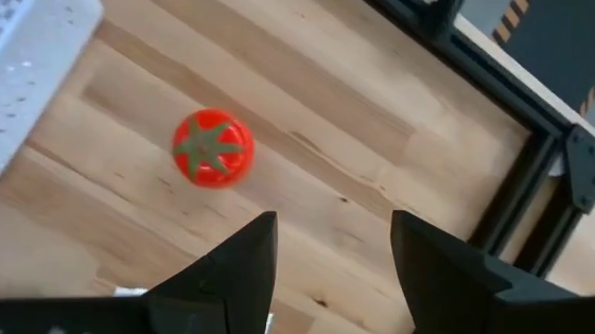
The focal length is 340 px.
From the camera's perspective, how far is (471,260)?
0.230ft

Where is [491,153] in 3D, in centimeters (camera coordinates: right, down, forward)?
(17.7, -1.3, 30.8)

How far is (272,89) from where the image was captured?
272 millimetres

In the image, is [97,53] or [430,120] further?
[430,120]

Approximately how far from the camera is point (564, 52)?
296 mm

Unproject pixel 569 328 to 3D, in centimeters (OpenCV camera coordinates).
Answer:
(3.4, 2.0, 4.2)

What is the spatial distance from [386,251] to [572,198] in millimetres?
173

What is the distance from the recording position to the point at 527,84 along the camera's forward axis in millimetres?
296

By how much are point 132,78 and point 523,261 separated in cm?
36.5

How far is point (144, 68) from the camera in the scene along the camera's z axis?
0.255m

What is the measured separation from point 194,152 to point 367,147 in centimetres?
14.1

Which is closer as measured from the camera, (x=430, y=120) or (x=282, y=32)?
(x=282, y=32)

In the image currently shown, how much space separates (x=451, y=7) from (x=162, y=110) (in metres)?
0.227

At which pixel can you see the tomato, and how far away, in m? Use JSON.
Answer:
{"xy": [212, 148], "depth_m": 0.225}

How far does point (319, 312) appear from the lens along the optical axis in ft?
0.955

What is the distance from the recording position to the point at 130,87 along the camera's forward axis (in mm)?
255

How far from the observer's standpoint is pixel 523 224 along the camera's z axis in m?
0.307

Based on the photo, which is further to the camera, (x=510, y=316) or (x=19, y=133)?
(x=19, y=133)
